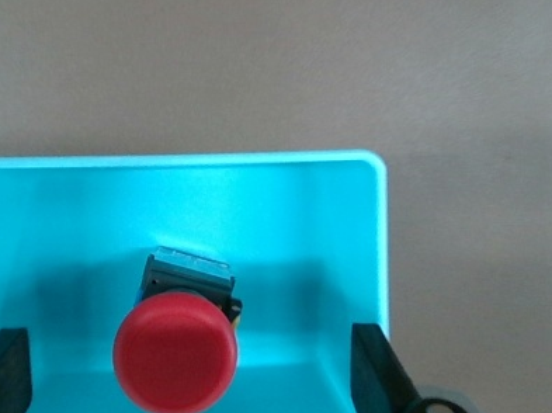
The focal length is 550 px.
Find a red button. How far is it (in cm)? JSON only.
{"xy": [174, 344], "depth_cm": 16.1}
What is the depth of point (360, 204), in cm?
19.0
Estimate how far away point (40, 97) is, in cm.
23.9
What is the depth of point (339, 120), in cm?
24.5
